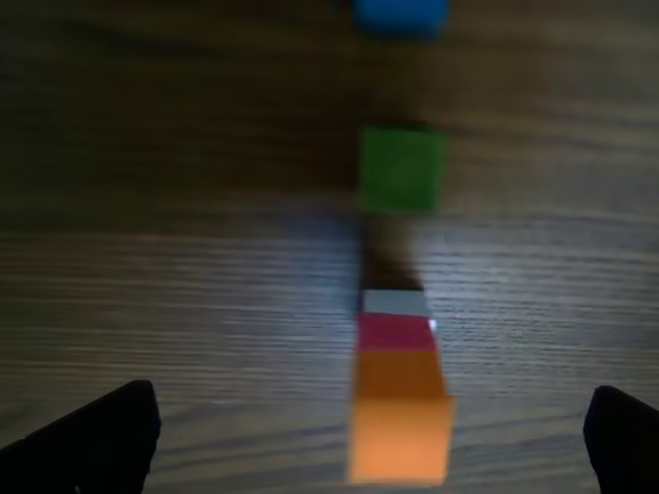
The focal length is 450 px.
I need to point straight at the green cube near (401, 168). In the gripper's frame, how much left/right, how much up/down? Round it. Right: 0.01 m; up: 0.03 m
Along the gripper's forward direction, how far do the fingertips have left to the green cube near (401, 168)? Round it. 0.07 m
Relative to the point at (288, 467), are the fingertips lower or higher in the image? Higher
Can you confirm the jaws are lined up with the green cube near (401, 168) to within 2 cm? No
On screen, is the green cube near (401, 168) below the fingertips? No
